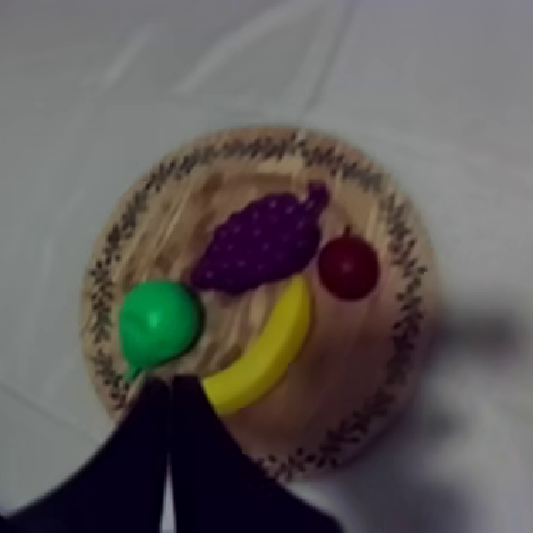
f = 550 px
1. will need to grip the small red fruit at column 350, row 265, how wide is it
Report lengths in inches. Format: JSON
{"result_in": 1.9}
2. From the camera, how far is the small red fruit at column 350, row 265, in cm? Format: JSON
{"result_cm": 38.9}
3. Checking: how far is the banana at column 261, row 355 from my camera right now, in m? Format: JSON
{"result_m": 0.402}
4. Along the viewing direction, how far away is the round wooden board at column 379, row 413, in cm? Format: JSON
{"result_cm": 38.1}
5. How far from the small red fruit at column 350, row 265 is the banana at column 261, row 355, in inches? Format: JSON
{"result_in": 3.6}
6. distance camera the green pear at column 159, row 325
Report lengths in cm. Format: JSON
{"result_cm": 42.9}
